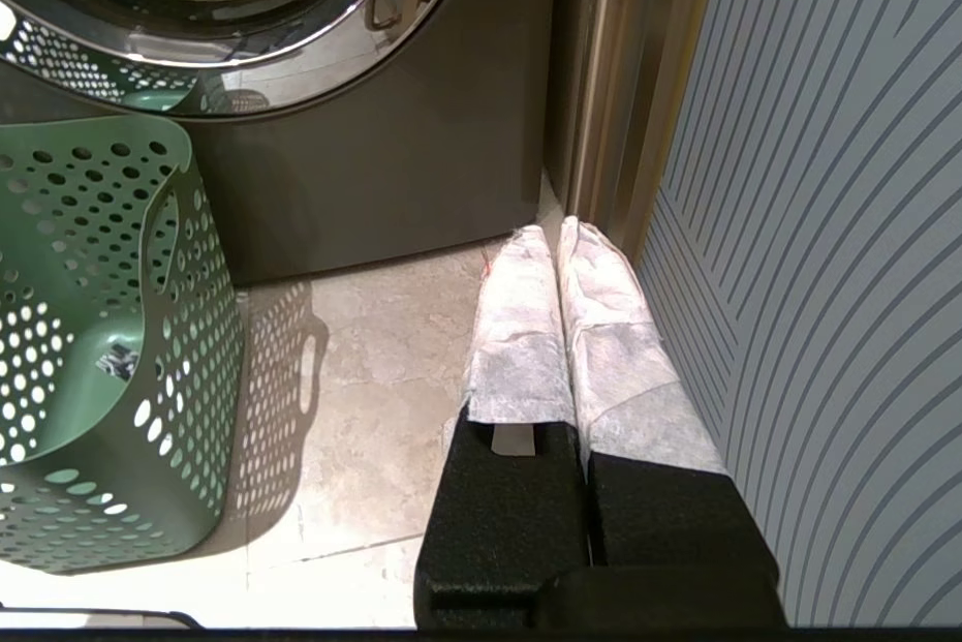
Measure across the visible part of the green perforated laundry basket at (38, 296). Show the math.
Real size ≈ 42.9 cm
Edge pixels: (38, 125), (38, 568)
Size in the image = 568 - 125 = 443 px
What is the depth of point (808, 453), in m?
0.307
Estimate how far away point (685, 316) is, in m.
0.415
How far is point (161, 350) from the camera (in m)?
0.543
